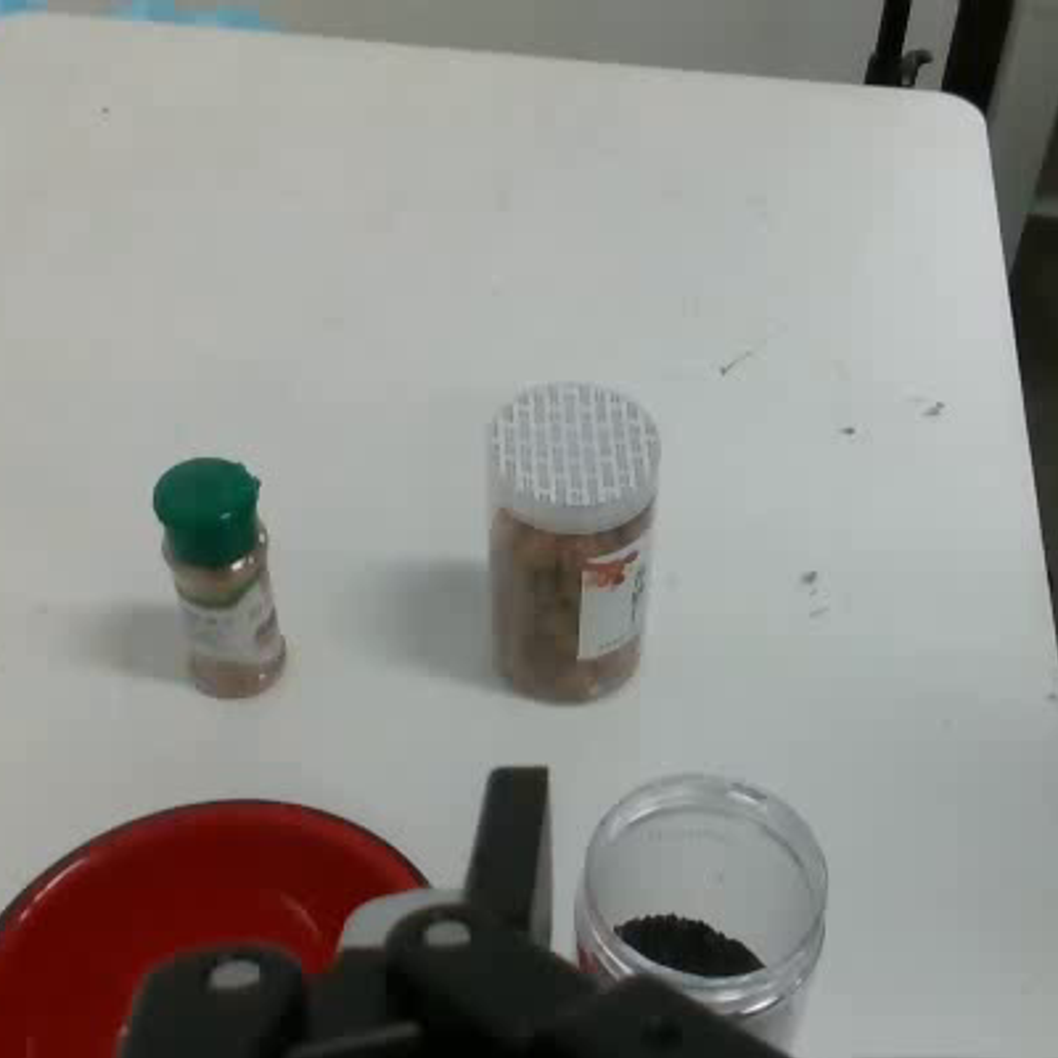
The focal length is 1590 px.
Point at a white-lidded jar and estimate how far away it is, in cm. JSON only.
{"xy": [575, 543], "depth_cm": 57.9}
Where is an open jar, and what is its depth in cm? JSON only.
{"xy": [699, 921], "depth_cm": 40.6}
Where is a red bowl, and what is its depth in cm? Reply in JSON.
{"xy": [109, 979], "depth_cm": 53.5}
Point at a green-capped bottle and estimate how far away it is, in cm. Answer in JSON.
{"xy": [218, 575], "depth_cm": 58.9}
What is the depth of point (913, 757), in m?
0.643
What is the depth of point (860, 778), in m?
0.635
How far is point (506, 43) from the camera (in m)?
1.273
